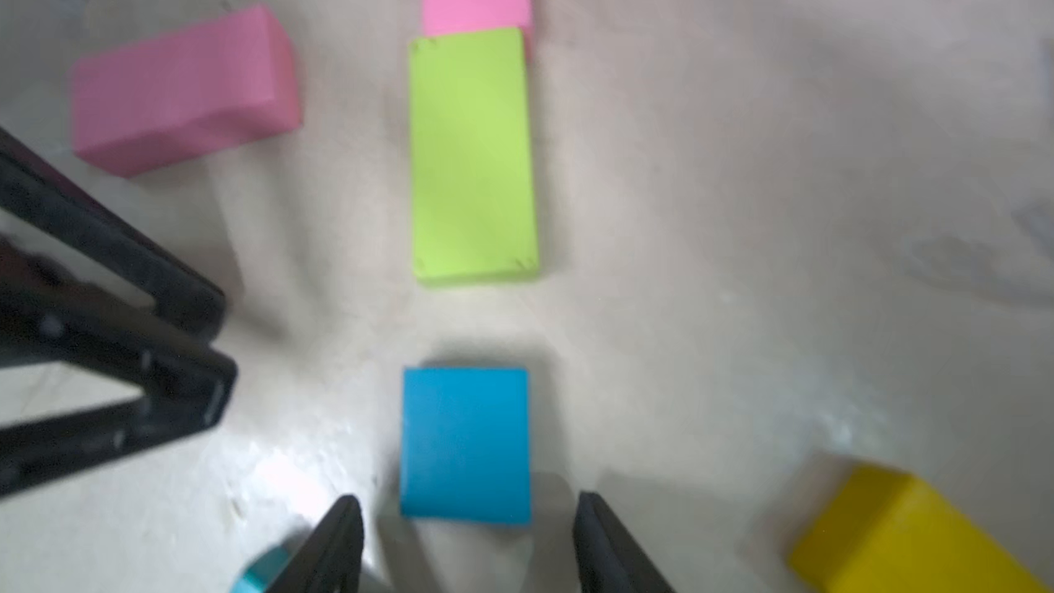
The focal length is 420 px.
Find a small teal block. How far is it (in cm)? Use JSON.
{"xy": [465, 408], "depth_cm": 9.5}
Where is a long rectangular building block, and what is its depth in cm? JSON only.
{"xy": [470, 109], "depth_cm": 10.7}
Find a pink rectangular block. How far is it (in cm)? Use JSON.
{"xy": [197, 91], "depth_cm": 11.7}
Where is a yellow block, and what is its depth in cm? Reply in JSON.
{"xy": [911, 573], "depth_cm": 8.3}
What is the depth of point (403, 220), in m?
0.120
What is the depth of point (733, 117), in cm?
11.5
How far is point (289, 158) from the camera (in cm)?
12.7
